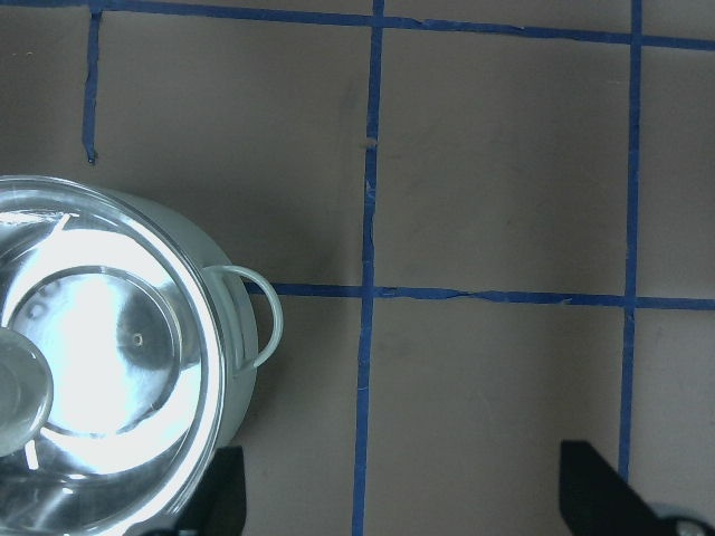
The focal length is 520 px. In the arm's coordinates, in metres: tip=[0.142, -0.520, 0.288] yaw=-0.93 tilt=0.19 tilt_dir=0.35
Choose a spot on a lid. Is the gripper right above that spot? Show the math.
Lid: at (113, 356)
Where the gripper would land: (358, 357)
Offset right in the picture ≈ -0.192 m
Offset up in the picture ≈ 0.010 m
Picture right, in the arm's axes = (cos(yaw), sin(yaw)) = (cos(-0.93), sin(-0.93)) = (0.598, -0.802)
Picture up, in the arm's axes = (-sin(yaw), cos(yaw)) = (0.802, 0.598)
Move = offset right · picture right + offset up · picture up = -0.192 · (0.598, -0.802) + 0.010 · (0.802, 0.598) = (-0.107, 0.160) m
New position = tip + move = (0.142, -0.520) + (-0.107, 0.160) = (0.035, -0.360) m
Length of the move = √((-0.107)² + 0.160²) = 0.192 m
Lined up (within 0.02 m)? 0.192 ≥ 0.02, so no
